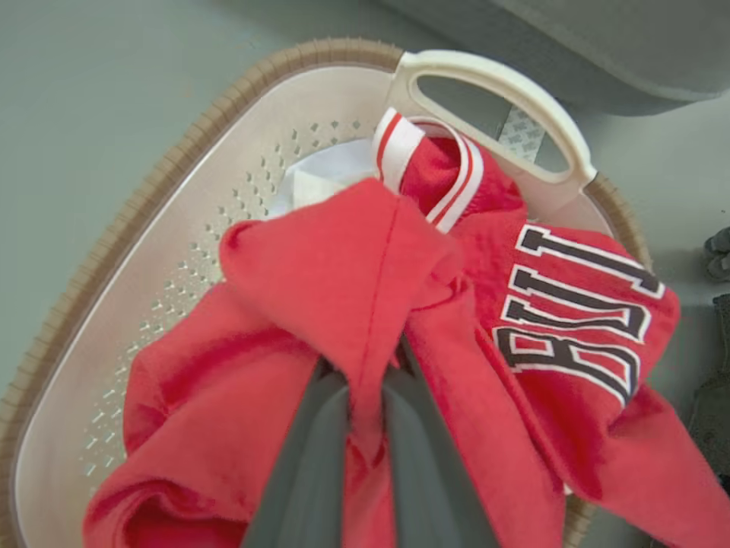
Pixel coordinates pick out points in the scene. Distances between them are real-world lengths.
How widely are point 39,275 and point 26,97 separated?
16.5 centimetres

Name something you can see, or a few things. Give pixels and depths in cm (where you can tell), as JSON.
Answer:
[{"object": "red clothing", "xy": [328, 251]}, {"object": "basket", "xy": [206, 221], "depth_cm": 19.2}]

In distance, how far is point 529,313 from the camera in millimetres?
172

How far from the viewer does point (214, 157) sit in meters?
0.18

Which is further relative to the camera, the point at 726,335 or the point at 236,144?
the point at 726,335

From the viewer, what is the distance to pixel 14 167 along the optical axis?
303 mm

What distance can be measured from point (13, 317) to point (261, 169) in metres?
0.25

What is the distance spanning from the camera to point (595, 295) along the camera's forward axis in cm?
16.6

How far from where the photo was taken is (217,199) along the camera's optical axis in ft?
0.63

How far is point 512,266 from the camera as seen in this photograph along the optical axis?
181 mm

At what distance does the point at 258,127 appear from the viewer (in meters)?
0.19

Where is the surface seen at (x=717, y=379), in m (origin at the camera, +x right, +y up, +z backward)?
(0.338, -0.101, -0.341)

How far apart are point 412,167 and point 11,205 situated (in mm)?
339

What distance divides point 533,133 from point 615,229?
216 millimetres

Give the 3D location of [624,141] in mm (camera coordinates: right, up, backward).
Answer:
(280, 143, -401)

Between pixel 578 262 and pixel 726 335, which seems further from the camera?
pixel 726 335

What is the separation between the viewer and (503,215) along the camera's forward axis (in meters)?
0.19
